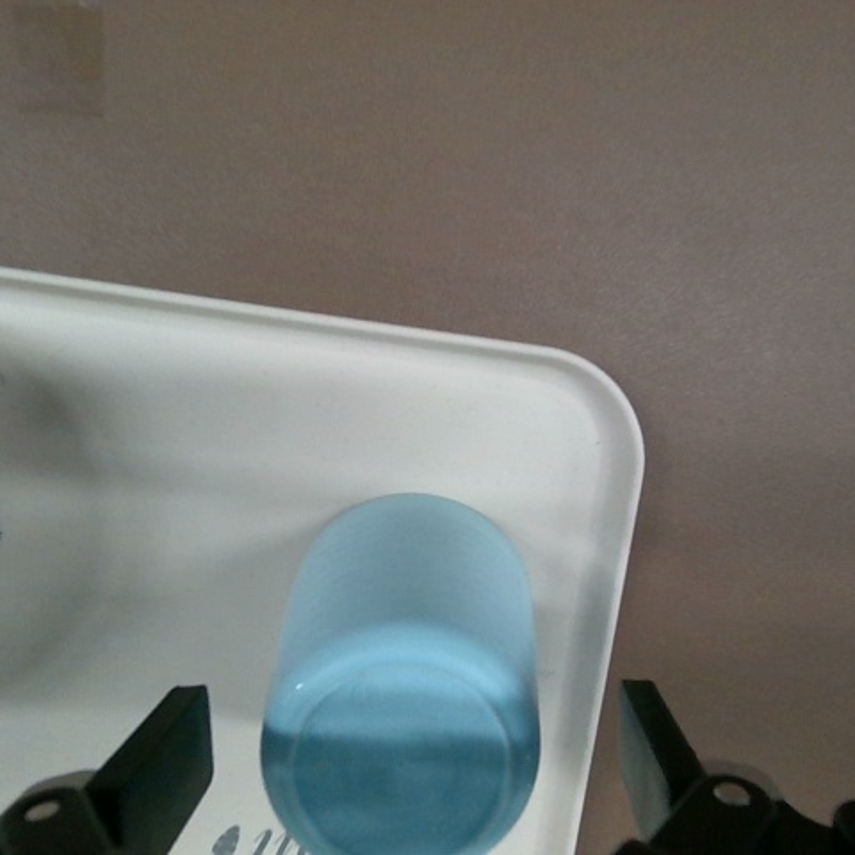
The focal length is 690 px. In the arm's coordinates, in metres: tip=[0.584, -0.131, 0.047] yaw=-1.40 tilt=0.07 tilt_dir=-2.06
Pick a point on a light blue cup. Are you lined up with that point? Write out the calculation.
Light blue cup: at (405, 684)
Going straight down, the gripper lands at: (418, 696)
Offset right in the image ≈ -0.003 m
Offset up in the image ≈ 0.020 m
Image right, in the arm's axes = (cos(yaw), sin(yaw)) = (cos(-1.40), sin(-1.40)) = (0.170, -0.985)
Image up, in the arm's axes = (-sin(yaw), cos(yaw)) = (0.985, 0.170)
Move = offset right × image right + offset up × image up = -0.003 × (0.170, -0.985) + 0.020 × (0.985, 0.170) = (0.019, 0.006) m
Goal = tip + move = (0.584, -0.131) + (0.019, 0.006) = (0.603, -0.125) m
Length of the move = √(0.019² + 0.006²) = 0.01992 m
Lined up (within 0.02 m)? 0.01992 < 0.02, so yes
